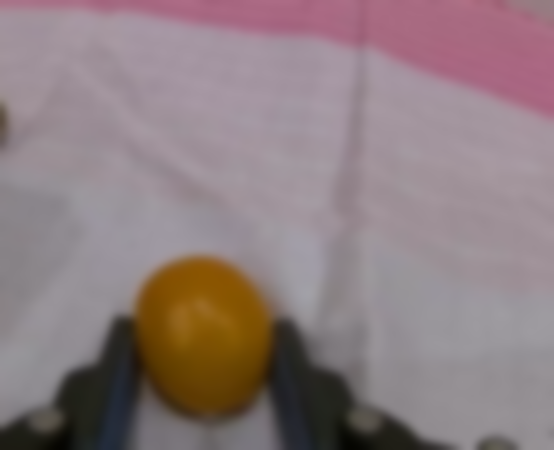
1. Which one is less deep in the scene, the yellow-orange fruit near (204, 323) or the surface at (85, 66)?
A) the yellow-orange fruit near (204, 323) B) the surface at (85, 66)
A
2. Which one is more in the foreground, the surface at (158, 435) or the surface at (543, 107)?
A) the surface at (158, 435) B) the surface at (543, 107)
A
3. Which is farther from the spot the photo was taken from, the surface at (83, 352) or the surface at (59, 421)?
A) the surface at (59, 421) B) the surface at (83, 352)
B
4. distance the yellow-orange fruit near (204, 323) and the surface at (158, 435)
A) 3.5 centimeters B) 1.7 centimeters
A
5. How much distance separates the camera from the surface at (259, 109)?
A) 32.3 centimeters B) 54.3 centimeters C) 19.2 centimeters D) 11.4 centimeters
C
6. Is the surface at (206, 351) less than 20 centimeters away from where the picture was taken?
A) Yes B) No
A
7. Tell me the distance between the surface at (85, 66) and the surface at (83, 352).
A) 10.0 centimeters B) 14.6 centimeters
B
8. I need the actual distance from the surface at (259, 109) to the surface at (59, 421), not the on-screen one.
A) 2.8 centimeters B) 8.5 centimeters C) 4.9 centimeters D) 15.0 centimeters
D
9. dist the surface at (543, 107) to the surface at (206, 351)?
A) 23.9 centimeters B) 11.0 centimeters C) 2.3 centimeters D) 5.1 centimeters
A
